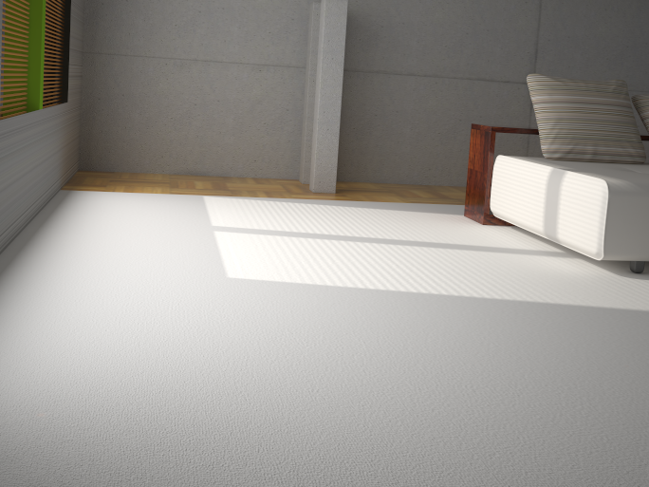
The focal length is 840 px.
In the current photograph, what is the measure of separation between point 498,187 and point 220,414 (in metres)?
3.89

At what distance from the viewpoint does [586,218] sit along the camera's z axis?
15.2 ft

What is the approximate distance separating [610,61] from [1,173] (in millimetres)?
6574

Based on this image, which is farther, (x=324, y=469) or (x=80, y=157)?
(x=80, y=157)

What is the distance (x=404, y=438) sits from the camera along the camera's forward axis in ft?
7.56

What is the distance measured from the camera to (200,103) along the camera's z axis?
7882 mm

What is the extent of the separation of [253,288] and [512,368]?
4.38ft

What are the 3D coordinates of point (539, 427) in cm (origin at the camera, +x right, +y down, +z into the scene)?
(61, 52, 243)

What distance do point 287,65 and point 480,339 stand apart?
206 inches

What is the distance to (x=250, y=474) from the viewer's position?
2.05 metres

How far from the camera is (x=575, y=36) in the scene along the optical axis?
8441 millimetres

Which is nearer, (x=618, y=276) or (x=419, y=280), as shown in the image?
(x=419, y=280)

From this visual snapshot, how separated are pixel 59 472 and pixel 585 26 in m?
7.74

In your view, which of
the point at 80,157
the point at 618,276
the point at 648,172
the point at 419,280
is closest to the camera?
the point at 419,280

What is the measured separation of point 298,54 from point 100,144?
80.8 inches

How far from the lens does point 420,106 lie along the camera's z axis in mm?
8279

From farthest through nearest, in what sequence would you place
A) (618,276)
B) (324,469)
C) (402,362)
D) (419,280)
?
1. (618,276)
2. (419,280)
3. (402,362)
4. (324,469)

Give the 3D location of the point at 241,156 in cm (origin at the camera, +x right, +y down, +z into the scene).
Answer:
(-80, -84, 805)

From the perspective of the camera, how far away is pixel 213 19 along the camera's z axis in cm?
775

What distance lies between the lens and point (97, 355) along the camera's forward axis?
110 inches

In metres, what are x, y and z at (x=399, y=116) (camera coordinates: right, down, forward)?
(0.75, -1.26, 8.26)

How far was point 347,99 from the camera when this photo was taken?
813cm

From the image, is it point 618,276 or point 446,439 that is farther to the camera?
point 618,276
